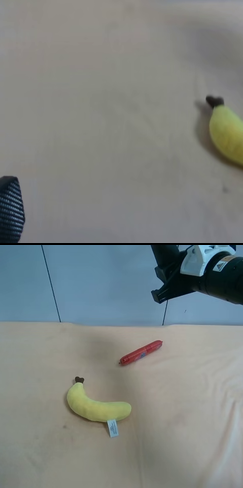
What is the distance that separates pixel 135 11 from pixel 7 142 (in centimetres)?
35.6

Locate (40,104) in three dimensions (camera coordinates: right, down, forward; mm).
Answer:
(-119, -26, 466)

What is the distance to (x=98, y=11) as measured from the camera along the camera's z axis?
23.72 inches

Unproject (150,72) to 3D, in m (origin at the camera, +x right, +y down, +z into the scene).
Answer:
(0.049, -0.082, 0.517)

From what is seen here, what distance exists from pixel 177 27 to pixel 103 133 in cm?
28.0

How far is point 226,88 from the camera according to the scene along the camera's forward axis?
505mm

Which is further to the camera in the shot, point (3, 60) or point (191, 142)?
point (3, 60)

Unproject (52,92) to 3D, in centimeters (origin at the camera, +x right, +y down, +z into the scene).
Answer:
(-10.5, -4.5, 48.1)

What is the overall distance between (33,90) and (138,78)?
166mm

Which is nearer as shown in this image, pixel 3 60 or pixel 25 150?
pixel 25 150

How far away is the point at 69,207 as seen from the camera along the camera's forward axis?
0.380 meters

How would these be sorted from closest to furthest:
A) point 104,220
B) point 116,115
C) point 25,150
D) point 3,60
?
point 104,220, point 25,150, point 116,115, point 3,60

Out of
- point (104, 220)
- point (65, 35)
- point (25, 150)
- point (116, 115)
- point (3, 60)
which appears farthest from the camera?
point (65, 35)

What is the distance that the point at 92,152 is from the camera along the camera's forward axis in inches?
16.71

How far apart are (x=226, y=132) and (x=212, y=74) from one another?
0.150m

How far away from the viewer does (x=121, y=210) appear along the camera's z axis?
38.0cm

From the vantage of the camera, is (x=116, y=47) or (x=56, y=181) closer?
(x=56, y=181)

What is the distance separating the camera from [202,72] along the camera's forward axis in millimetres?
523

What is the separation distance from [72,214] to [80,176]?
49 mm

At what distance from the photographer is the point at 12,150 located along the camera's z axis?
16.54 inches

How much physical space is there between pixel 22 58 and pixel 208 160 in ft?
1.103

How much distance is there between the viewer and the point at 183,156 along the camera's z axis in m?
0.427

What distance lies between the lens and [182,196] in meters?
0.394
